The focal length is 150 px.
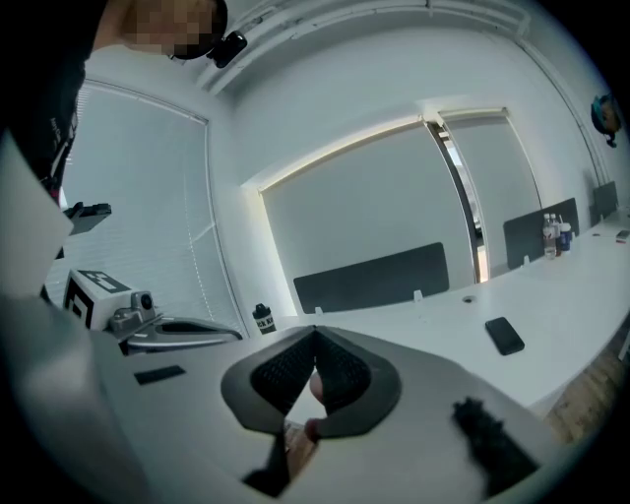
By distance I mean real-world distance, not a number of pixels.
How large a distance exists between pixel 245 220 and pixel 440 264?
117.2 cm

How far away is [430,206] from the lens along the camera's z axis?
716mm

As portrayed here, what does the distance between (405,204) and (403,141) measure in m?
0.417

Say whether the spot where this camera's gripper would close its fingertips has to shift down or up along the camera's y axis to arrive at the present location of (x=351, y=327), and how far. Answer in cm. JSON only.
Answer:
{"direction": "down", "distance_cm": 29.2}

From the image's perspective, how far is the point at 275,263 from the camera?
3.632 ft

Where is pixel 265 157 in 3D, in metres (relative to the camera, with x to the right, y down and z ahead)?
(-0.360, -0.660, 0.936)

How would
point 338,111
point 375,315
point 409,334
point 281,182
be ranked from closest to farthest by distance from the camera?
point 409,334 → point 375,315 → point 338,111 → point 281,182

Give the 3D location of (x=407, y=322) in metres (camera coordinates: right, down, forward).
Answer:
(0.359, 0.285, 0.499)

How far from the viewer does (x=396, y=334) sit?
462 mm

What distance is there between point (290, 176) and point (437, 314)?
3.905 feet

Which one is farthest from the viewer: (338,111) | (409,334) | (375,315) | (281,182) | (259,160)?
(281,182)

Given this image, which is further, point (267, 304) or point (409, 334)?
point (267, 304)

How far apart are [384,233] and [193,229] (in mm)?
1088

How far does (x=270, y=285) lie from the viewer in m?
1.009

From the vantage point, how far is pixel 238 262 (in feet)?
2.828

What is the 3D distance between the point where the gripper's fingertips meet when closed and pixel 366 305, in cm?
70.8

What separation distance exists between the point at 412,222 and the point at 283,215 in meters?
0.880

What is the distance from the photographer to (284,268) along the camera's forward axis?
3.682 ft

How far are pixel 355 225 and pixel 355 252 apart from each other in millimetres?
165

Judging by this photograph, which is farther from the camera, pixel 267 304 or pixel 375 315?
pixel 267 304

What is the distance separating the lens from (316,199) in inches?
38.63

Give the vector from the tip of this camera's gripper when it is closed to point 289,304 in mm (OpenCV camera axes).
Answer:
(-192, 368, 995)

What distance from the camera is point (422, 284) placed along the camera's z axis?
0.599 m

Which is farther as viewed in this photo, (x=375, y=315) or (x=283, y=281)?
(x=283, y=281)

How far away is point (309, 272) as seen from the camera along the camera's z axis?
41.08 inches

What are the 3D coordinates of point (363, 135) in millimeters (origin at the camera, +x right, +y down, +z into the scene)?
(314, -753, 810)

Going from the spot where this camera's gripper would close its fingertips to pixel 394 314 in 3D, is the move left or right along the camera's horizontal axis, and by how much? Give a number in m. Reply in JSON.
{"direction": "right", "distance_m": 0.354}
